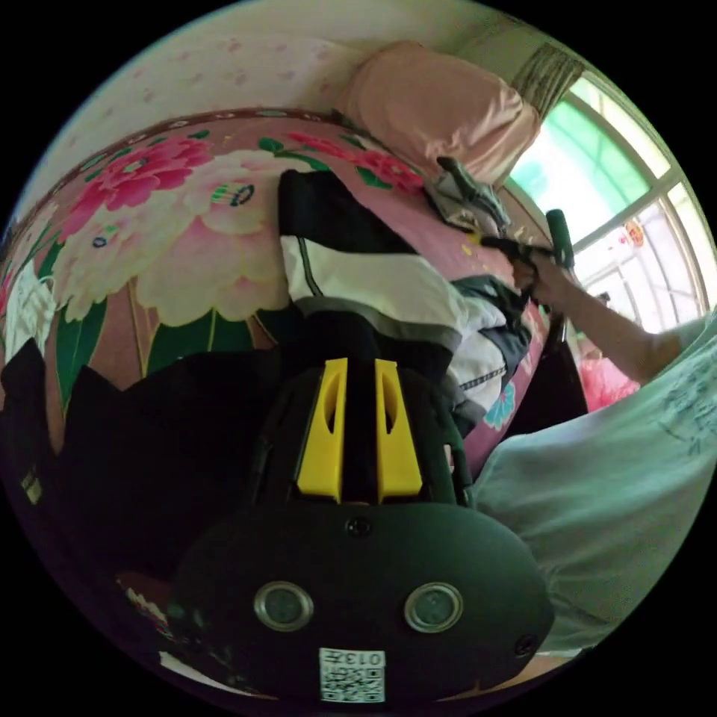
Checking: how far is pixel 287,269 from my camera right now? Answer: Roughly 36.1 cm
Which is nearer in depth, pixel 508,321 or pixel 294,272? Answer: Pixel 294,272
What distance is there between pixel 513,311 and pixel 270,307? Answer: Roughly 69.4 cm
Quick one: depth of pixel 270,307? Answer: Roughly 33.2 cm
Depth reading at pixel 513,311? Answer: Roughly 56.6 cm
